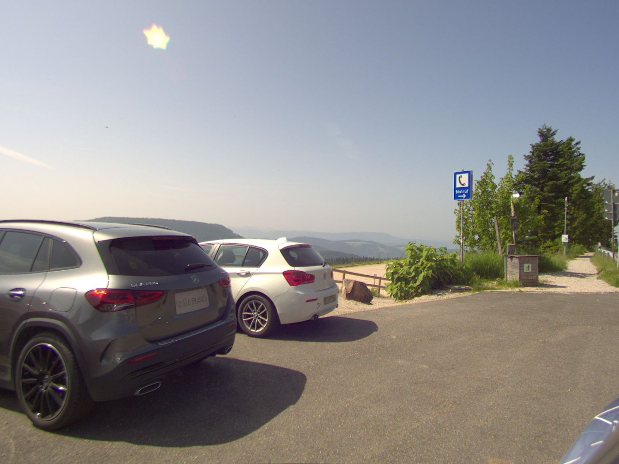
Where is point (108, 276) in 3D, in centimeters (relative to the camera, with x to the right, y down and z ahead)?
(-161, 34, 304)

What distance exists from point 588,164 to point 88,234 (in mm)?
63049

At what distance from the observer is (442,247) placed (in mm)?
12130

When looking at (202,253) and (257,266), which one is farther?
(257,266)

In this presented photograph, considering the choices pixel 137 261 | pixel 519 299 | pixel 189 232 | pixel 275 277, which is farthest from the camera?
pixel 519 299

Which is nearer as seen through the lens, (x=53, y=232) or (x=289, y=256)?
(x=53, y=232)

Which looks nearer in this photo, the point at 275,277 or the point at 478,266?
the point at 275,277

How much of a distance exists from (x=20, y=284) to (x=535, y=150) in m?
40.9

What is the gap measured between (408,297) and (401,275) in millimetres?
686

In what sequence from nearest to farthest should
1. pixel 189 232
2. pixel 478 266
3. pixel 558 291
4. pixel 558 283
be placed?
1. pixel 189 232
2. pixel 558 291
3. pixel 558 283
4. pixel 478 266

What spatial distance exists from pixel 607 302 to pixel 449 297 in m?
3.25

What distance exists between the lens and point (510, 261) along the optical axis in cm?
1215

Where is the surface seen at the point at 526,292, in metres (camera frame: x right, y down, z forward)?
(5.62, 1.51, 10.12)

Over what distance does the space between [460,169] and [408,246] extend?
3062 millimetres

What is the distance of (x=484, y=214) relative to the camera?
1721 centimetres

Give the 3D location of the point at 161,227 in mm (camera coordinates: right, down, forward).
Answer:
(-1480, -41, 3799)

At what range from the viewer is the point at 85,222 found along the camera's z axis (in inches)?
136

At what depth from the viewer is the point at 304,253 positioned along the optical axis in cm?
594

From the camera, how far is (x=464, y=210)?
17.0 meters

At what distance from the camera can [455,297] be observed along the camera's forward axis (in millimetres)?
9304

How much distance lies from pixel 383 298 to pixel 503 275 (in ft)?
18.9

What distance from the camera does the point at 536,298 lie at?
9.12 metres

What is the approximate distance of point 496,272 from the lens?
1355 cm
